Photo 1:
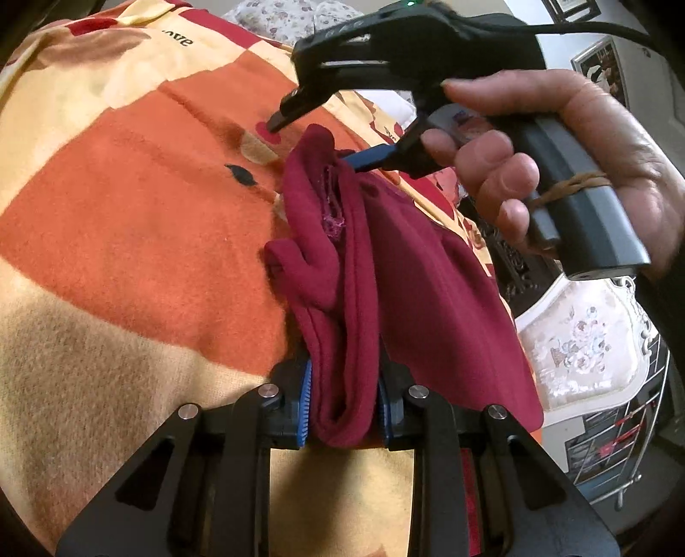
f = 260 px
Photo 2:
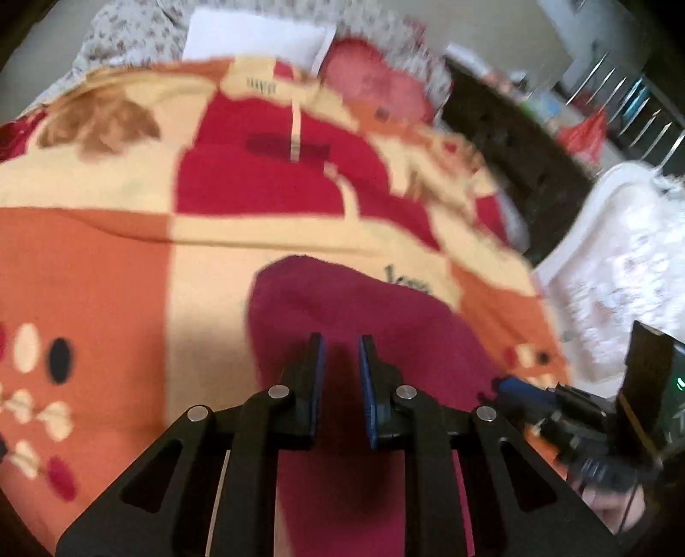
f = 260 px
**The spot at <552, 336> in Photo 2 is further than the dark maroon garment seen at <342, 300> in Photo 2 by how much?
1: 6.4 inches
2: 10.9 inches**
1

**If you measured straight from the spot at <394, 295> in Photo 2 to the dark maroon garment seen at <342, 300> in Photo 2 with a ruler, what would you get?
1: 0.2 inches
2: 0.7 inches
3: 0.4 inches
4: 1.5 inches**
4

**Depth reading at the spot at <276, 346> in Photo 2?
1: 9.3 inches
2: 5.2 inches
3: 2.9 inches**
2

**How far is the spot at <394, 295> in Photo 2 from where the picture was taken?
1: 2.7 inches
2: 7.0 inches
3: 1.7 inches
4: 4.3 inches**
2

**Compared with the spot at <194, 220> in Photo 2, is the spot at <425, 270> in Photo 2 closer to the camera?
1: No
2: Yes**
1

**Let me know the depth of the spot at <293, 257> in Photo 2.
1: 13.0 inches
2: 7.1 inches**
2

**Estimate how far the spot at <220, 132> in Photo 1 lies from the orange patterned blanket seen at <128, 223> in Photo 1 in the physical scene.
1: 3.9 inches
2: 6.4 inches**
1

